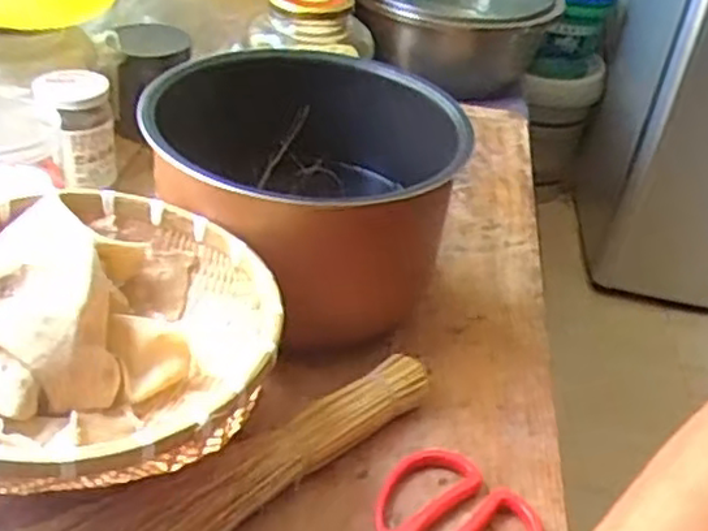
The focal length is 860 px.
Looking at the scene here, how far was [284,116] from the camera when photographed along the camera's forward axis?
27.97 inches

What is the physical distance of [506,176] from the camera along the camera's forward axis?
2.882 ft

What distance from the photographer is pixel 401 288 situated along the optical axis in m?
0.615

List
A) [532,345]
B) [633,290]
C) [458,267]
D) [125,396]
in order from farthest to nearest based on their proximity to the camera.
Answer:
[633,290]
[458,267]
[532,345]
[125,396]

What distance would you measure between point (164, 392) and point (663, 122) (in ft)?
4.940

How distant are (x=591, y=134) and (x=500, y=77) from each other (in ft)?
4.403

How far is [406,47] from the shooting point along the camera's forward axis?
3.295 ft

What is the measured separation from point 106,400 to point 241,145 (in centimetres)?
31.3

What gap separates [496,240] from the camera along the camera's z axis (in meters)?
0.788

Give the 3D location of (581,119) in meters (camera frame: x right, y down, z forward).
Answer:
(0.607, -0.392, 2.312)

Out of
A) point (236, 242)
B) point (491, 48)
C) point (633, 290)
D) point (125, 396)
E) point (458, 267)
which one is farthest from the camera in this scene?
point (633, 290)

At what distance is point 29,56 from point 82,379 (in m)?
0.404

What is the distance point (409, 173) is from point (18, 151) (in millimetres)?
315

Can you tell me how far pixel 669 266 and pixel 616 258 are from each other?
124 mm

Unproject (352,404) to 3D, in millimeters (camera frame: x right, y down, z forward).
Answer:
(-1, 89, 554)

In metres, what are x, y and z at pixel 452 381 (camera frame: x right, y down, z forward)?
(0.071, 0.084, 0.622)

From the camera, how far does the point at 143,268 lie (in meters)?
0.560

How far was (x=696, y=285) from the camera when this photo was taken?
206.2cm

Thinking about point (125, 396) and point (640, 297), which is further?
point (640, 297)

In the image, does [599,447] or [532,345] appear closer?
[532,345]

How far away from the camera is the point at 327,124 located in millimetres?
720

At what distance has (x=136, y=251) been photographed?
53.9 cm
